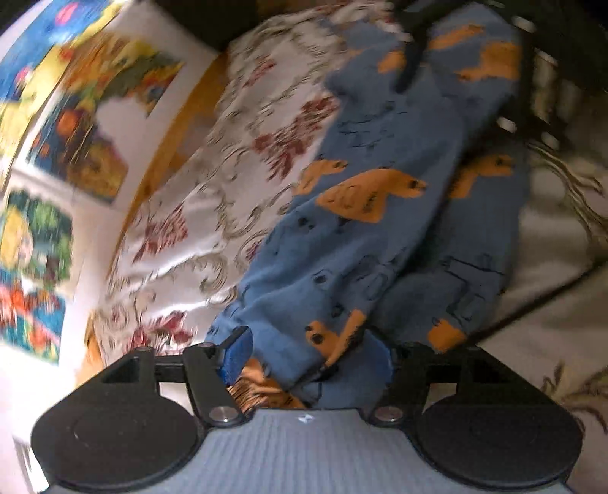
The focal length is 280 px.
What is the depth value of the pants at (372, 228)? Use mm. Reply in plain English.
It's 188 millimetres away.

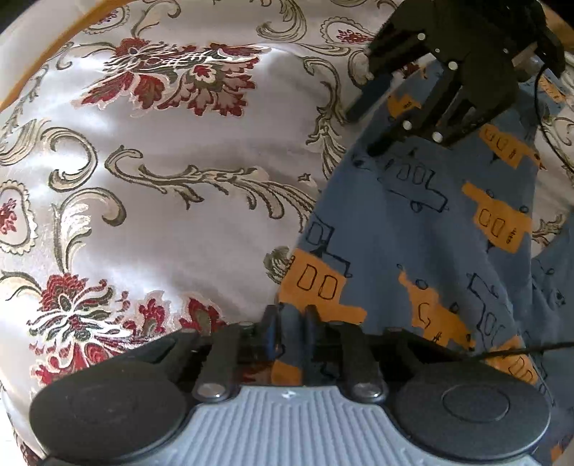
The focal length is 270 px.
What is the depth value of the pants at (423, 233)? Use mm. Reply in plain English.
It's 183 millimetres away.

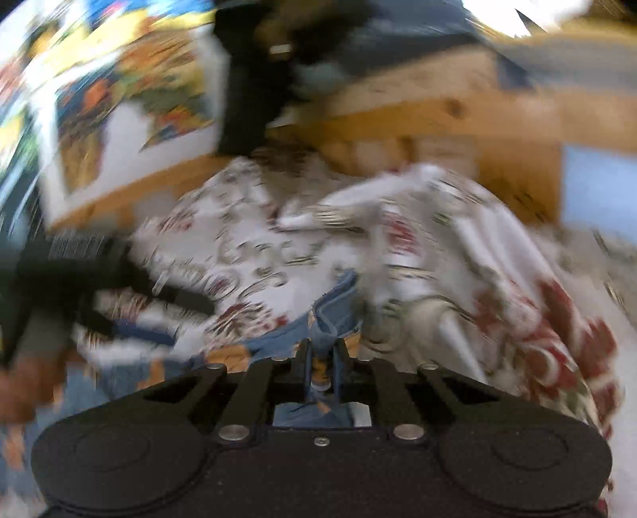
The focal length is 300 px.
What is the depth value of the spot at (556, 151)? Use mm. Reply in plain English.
It's 215 millimetres away.

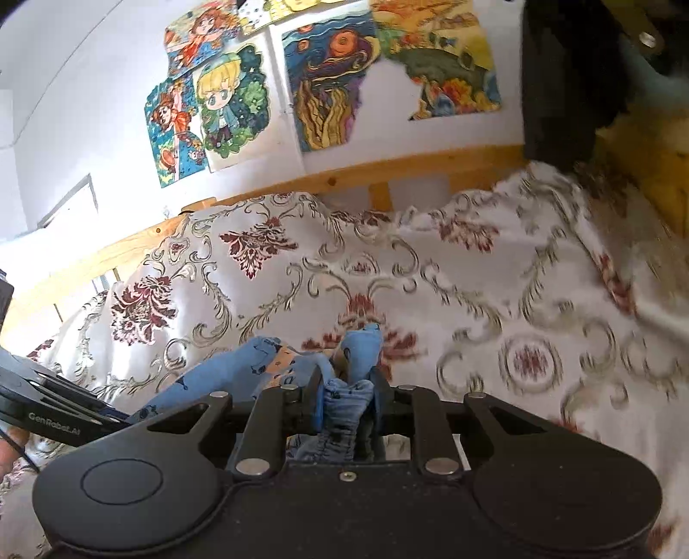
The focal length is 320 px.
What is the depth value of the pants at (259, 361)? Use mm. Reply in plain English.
It's 270 millimetres away.

